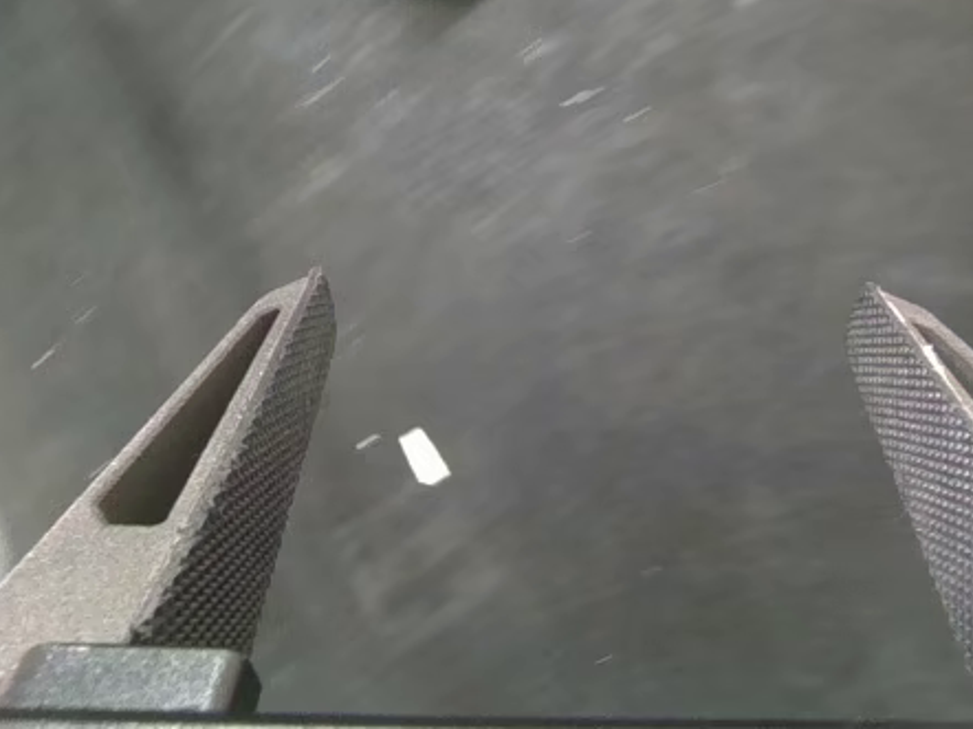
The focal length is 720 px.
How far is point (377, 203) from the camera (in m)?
0.298
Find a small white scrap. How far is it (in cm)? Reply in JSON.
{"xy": [421, 454], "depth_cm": 26.4}
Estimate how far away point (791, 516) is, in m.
0.221
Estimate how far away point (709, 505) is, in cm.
22.9
